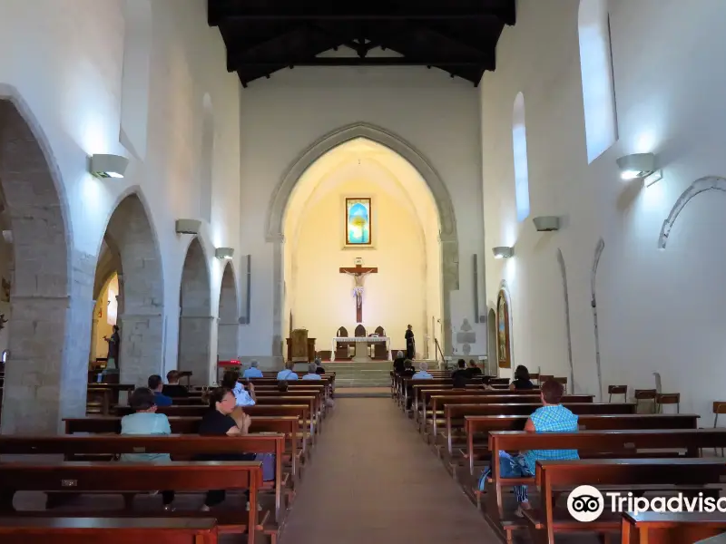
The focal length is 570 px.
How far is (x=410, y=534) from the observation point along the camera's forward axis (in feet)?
11.1

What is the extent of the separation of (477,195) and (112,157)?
1080cm

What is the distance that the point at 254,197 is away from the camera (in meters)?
15.1

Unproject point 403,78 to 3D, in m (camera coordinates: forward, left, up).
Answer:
(15.50, -1.09, 5.23)

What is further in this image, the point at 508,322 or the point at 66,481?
the point at 508,322

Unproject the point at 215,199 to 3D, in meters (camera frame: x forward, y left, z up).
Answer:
(12.19, 3.13, 1.53)

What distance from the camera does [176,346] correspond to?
928cm

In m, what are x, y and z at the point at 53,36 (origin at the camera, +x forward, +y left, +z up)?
(5.36, 2.89, 2.20)

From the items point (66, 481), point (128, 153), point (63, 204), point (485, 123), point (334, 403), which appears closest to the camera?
point (66, 481)

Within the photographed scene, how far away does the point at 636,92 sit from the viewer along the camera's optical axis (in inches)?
255

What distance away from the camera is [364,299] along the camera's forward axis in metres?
21.0

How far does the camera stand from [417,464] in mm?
5414

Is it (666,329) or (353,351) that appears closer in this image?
(666,329)

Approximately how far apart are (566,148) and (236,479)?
7.69 meters

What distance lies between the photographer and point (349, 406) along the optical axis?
35.0 ft

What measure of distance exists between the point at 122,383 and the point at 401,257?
46.6ft

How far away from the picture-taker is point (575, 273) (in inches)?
324

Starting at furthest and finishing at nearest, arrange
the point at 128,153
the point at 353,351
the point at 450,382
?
1. the point at 353,351
2. the point at 450,382
3. the point at 128,153

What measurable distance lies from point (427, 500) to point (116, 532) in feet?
9.91

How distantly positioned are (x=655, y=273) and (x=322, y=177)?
46.5 feet

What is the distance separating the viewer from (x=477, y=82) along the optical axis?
15.2 meters

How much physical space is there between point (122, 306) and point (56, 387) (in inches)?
139

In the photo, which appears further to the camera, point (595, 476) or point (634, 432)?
point (634, 432)
